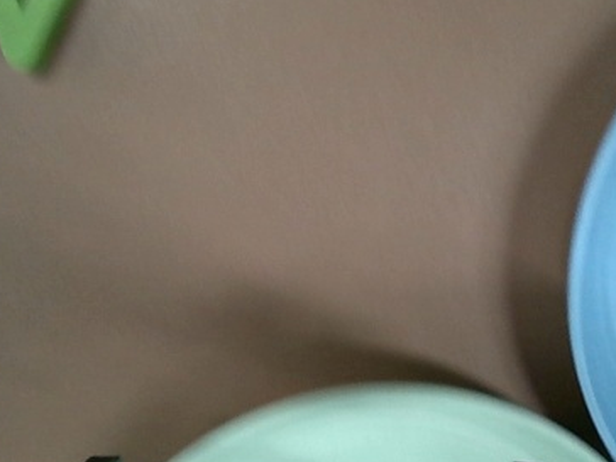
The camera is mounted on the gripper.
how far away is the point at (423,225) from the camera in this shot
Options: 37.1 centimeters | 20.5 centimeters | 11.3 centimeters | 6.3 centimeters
20.5 centimeters
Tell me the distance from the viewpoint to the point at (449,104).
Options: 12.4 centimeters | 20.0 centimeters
20.0 centimeters
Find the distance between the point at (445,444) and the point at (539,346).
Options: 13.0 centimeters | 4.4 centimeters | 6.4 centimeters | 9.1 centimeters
4.4 centimeters
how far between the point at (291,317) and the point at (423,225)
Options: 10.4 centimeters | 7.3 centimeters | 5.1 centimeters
5.1 centimeters
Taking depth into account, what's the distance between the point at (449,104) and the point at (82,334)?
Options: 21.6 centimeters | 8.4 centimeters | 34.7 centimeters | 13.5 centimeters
13.5 centimeters
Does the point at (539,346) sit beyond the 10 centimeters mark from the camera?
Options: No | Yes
Yes
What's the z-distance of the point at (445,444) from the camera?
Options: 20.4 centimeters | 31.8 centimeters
20.4 centimeters
